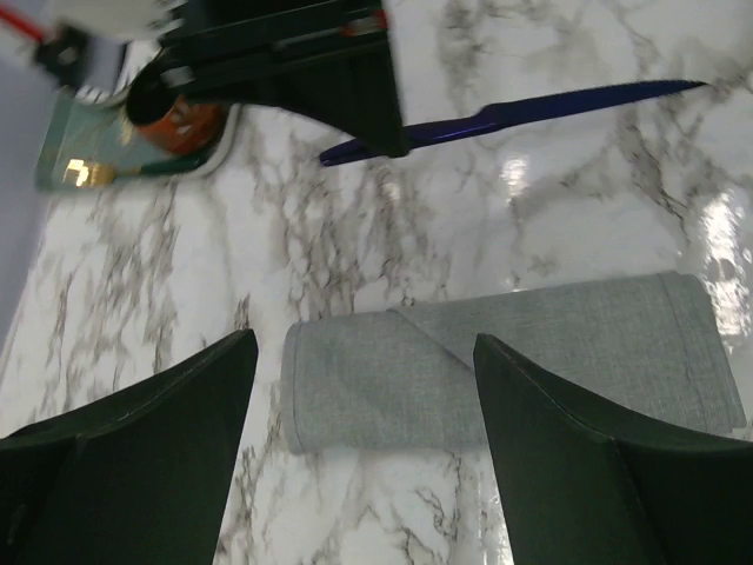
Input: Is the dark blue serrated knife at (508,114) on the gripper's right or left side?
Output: Right
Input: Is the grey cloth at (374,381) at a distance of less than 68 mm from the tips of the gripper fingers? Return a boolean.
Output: False
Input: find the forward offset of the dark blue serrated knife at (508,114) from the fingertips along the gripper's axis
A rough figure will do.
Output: 16 cm
